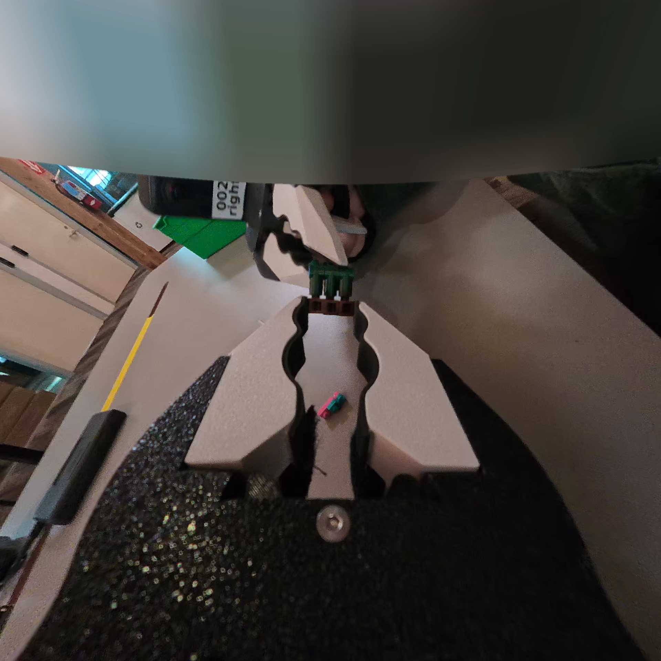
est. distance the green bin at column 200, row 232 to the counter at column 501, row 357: 21 inches
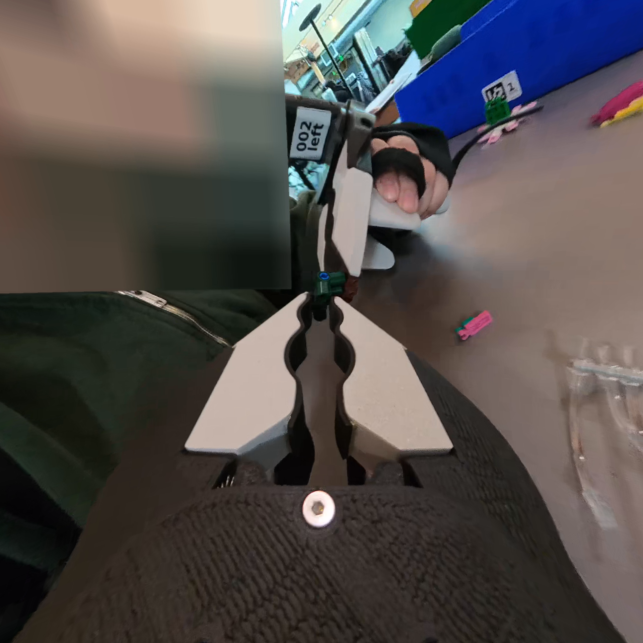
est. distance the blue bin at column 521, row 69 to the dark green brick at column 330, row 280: 16 inches
